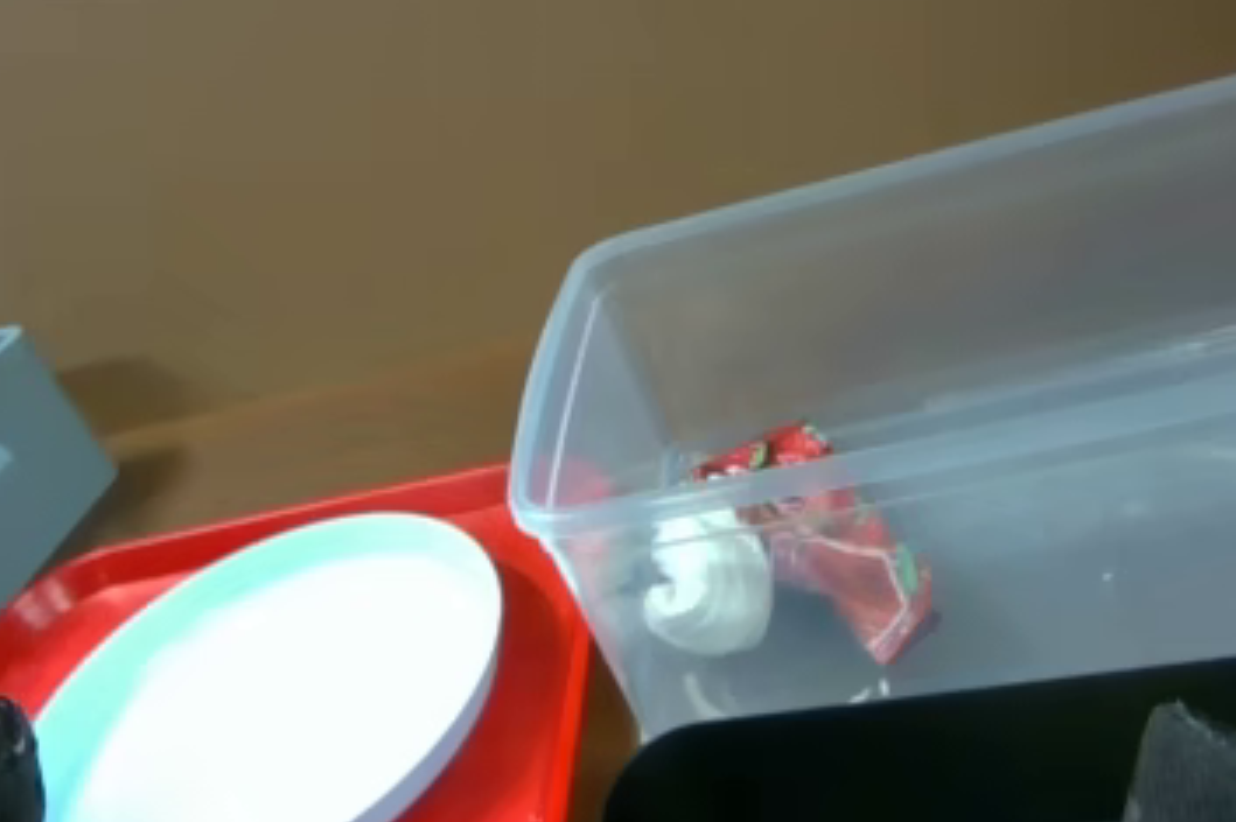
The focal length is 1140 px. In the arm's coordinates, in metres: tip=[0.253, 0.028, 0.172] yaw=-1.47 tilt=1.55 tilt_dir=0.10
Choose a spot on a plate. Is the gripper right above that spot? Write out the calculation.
Plate: pixel (264, 715)
Where the gripper would land: below the picture
Offset right in the picture: about -0.182 m
Offset up in the picture: about 0.242 m
Picture right, in the arm's axes = (cos(yaw), sin(yaw)) = (cos(-1.47), sin(-1.47)) = (0.101, -0.995)
Picture up, in the arm's axes = (-sin(yaw), cos(yaw)) = (0.995, 0.101)
Move = offset right * picture right + offset up * picture up = -0.182 * (0.101, -0.995) + 0.242 * (0.995, 0.101) = (0.222, 0.206) m
Goal = tip + move = (0.253, 0.028) + (0.222, 0.206) = (0.475, 0.234) m
Distance to move = sqrt(0.222^2 + 0.206^2) = 0.303 m
Lined up (within 0.02 m)? 0.303 >= 0.02, so no
